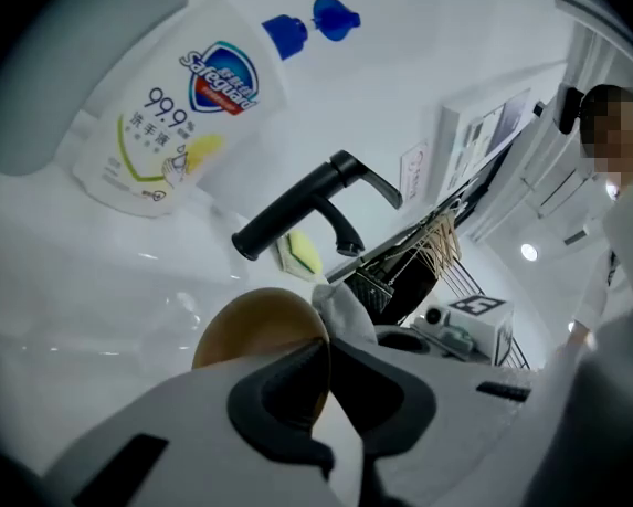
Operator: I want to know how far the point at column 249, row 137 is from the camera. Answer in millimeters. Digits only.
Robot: 193
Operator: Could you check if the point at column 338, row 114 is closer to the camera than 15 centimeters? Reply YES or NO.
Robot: NO
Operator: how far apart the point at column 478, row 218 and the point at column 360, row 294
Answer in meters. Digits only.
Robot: 5.499
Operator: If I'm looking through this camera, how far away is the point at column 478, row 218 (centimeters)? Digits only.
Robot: 355.9
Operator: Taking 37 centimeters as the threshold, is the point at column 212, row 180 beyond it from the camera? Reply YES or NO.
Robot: NO
